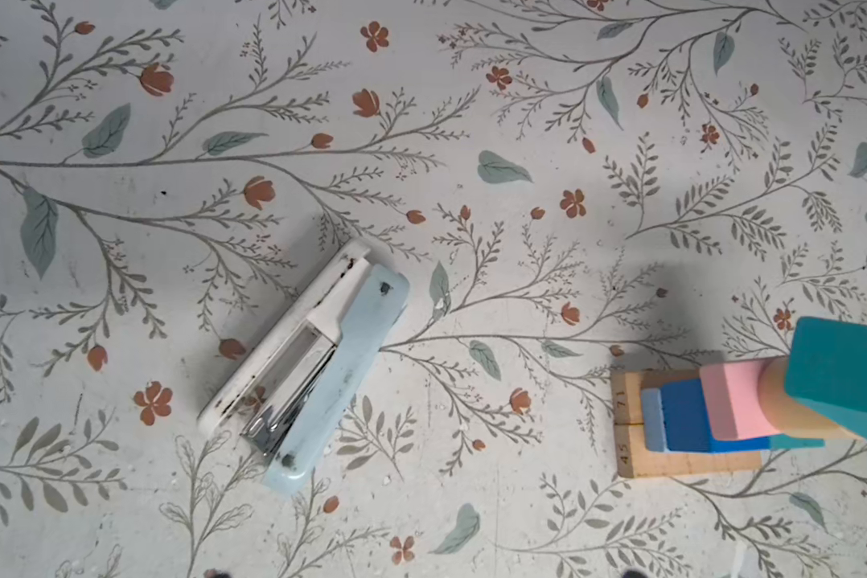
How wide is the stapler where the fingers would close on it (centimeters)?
It measures about 4.4 centimeters.

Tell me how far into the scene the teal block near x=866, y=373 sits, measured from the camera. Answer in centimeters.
Estimated at 18.2 centimeters.

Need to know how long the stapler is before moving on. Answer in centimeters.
It's 9.2 centimeters long.

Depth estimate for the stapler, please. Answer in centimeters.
23.1 centimeters or so.

